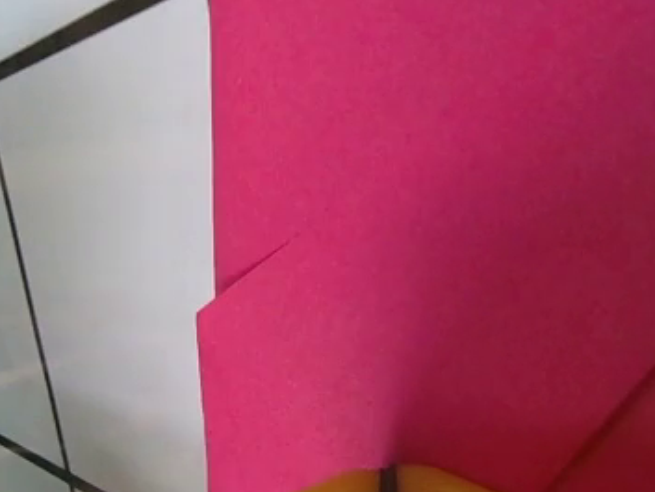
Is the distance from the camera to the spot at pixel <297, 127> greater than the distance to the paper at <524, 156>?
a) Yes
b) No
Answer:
a) Yes
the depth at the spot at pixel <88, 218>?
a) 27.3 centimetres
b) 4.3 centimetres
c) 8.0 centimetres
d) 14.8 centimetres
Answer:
d) 14.8 centimetres
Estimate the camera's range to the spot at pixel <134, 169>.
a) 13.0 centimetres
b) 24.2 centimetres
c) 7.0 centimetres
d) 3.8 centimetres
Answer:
a) 13.0 centimetres
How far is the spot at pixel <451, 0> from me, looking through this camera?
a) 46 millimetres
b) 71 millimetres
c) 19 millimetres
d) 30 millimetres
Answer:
b) 71 millimetres
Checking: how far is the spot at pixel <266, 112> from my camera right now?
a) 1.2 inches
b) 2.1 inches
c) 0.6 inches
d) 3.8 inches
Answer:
d) 3.8 inches
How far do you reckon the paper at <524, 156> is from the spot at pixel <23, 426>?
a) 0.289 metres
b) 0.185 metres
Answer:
b) 0.185 metres
